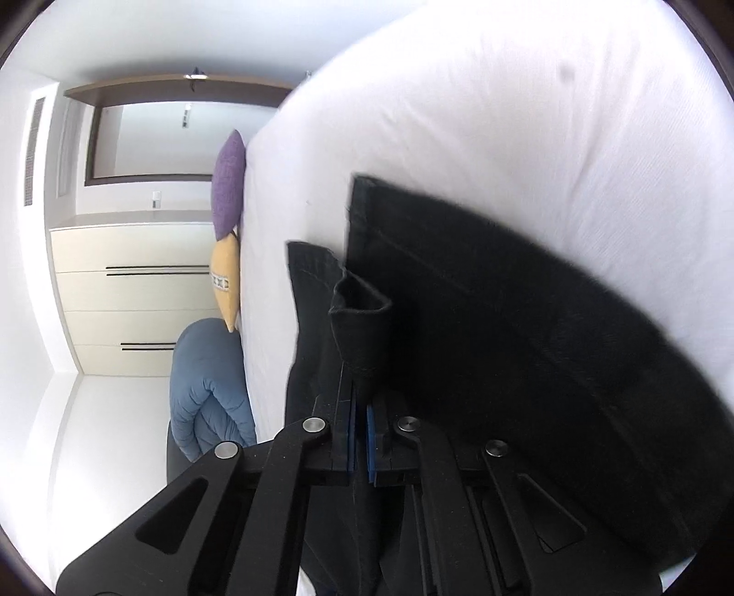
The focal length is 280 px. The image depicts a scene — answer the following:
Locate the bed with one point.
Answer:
(505, 115)

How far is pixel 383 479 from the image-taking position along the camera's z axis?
0.069m

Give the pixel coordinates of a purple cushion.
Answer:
(228, 184)

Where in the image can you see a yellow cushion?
[227,280]

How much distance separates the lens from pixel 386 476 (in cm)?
6.8

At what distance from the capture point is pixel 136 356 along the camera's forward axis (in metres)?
1.993

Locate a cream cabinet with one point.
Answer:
(133, 294)

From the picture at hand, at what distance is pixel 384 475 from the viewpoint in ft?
0.224
